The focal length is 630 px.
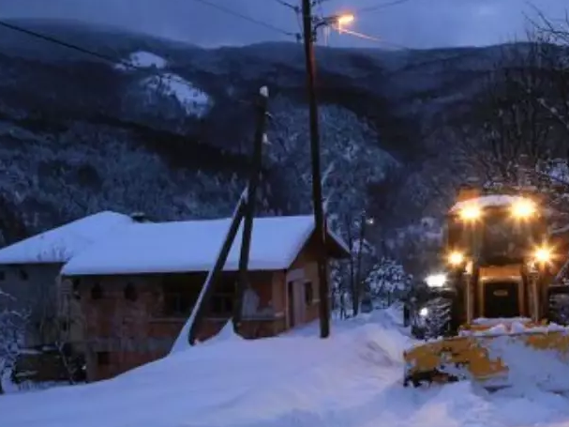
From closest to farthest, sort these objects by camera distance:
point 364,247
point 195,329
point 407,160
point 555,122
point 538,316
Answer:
point 538,316
point 195,329
point 555,122
point 364,247
point 407,160

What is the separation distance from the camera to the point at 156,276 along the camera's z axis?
26.9 m

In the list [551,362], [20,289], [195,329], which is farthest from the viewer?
[20,289]

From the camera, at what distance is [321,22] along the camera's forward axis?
16.8 m

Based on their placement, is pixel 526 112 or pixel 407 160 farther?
pixel 407 160

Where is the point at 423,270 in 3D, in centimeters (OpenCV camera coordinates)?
(1387, 570, 6203)

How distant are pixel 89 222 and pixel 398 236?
3300 cm

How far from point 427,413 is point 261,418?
2.45m

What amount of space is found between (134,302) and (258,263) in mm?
5846

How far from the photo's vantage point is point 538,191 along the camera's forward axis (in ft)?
61.8

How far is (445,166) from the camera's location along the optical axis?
136 ft

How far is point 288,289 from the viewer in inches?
1069

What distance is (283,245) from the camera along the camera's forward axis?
26150mm

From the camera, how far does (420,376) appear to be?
31.9ft

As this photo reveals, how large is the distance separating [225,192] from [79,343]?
47904mm

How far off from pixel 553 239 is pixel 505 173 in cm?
778

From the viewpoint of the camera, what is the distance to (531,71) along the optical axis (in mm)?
29680

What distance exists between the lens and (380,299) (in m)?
51.2

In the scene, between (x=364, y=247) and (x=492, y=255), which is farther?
(x=364, y=247)

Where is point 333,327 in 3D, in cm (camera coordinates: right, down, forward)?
(215, 493, 2743)

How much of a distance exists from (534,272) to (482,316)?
128 centimetres

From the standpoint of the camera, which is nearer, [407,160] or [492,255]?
[492,255]

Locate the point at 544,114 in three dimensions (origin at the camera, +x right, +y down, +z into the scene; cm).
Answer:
(1222, -467, 2870)
